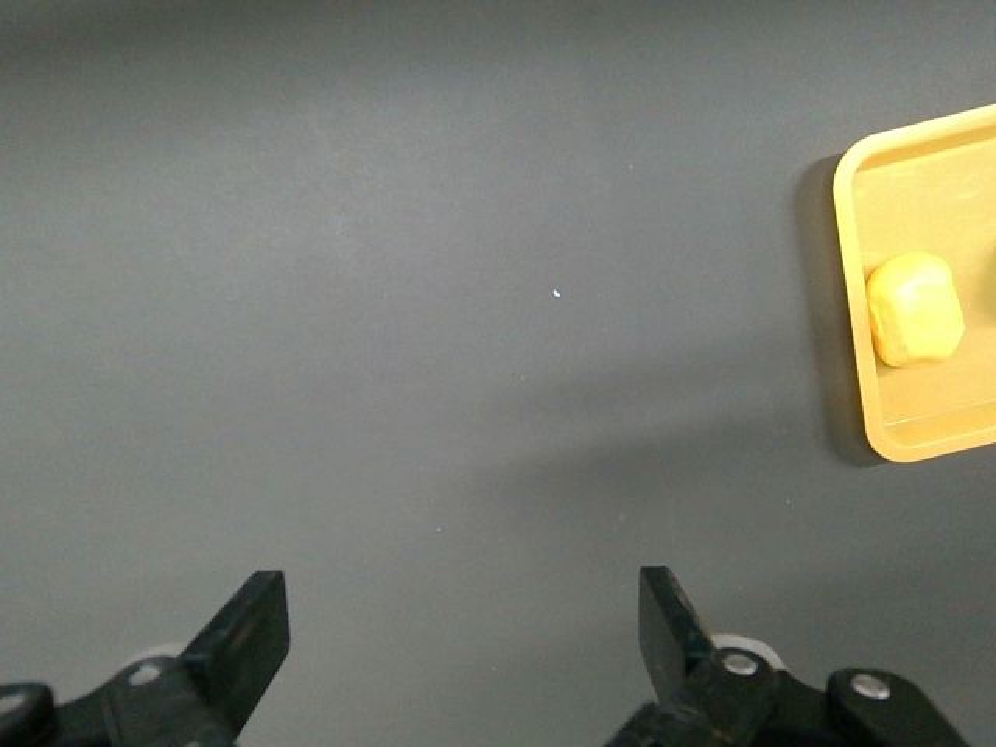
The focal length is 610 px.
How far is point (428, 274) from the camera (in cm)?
48.5
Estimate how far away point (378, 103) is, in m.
0.461
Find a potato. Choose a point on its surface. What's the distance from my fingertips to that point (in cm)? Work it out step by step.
Where the fingertips would meet: pixel (464, 608), depth ~ 16.4 cm
Potato: pixel (917, 308), depth ~ 44.5 cm
Ahead = object depth - fingertip depth = 44.5 - 16.4 = 28.1 cm
Right of the fingertips ~ 31.9 cm
Down from the fingertips ~ -11.5 cm
Distance = sqrt(ahead**2 + right**2 + down**2) = sqrt(28.1**2 + 31.9**2 + (-11.5)**2) = 44.0 cm
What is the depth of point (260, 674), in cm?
13.5
